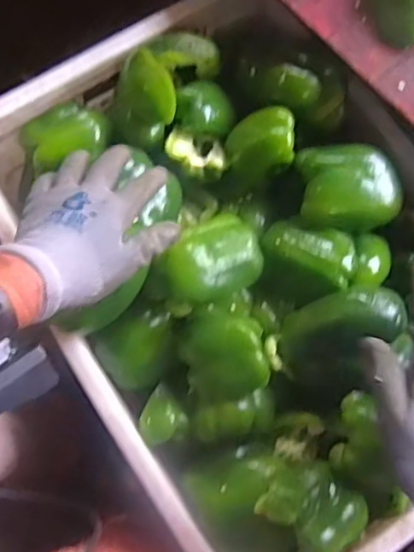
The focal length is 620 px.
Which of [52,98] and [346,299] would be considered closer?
[346,299]

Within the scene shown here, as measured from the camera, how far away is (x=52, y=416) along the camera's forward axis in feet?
2.278

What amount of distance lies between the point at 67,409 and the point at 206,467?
225 mm

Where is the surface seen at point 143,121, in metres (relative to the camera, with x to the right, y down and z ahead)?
(-0.060, -0.147, 0.581)

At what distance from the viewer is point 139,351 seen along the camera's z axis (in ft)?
1.784

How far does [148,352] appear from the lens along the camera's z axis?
21.46 inches

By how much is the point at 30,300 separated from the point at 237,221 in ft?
0.804

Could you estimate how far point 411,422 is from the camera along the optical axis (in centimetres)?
42.8

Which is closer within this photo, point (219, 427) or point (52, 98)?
point (219, 427)

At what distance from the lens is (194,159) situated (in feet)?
1.869

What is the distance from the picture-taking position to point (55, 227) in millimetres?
405

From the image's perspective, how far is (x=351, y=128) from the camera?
0.587 meters

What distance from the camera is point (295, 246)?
0.536 m

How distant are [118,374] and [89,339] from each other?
41 millimetres

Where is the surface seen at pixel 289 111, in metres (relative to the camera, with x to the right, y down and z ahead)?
(0.075, -0.151, 0.563)

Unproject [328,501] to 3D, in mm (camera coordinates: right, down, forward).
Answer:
(97, 180, 514)

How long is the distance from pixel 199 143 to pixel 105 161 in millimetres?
154

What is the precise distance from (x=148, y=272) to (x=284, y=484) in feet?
0.658

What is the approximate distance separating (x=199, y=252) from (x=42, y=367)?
0.180 meters

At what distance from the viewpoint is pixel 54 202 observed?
430mm
